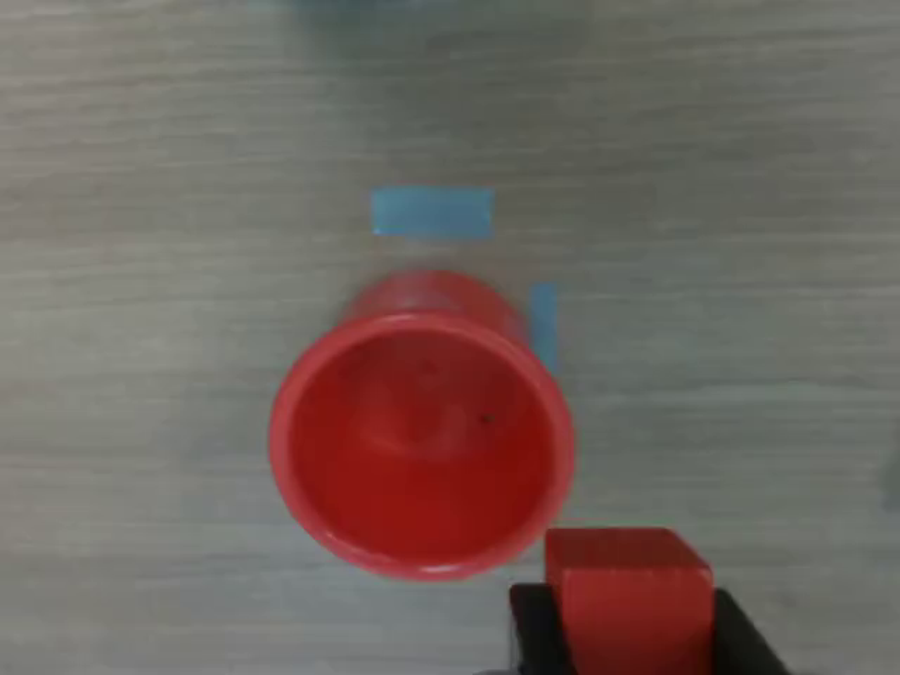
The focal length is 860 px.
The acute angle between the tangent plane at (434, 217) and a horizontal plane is 1°.
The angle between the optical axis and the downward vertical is 21°.
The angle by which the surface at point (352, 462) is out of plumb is 2°.
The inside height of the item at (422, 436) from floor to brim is 0.071 meters.
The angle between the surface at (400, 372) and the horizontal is 3°.
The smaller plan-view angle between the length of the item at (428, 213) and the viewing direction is 85°.
